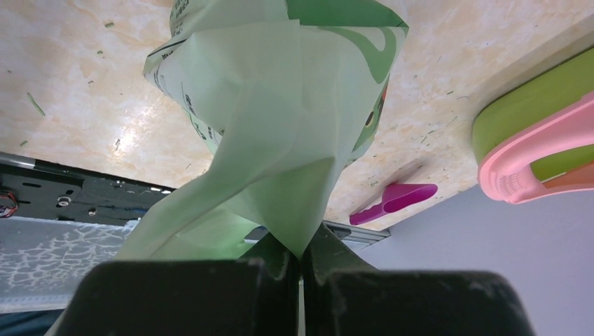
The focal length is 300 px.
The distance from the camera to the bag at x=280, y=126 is 8.2 cm.
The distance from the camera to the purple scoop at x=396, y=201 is 60.4 cm.
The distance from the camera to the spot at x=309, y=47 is 8.7 cm.
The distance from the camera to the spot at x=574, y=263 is 65.9 cm.
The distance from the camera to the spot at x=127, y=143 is 33.0 cm.
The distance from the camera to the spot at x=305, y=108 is 8.3 cm.
